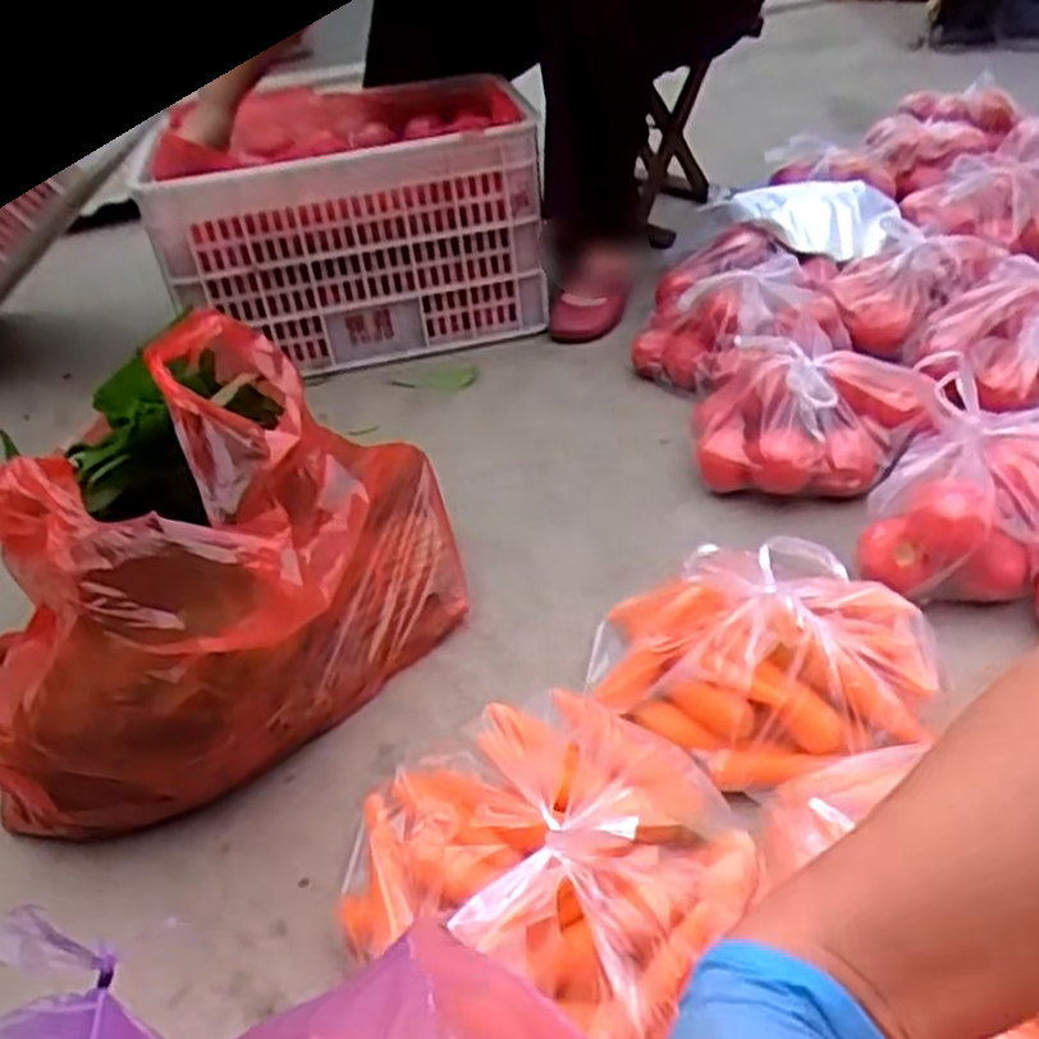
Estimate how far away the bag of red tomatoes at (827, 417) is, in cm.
101.9
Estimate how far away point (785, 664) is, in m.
0.683
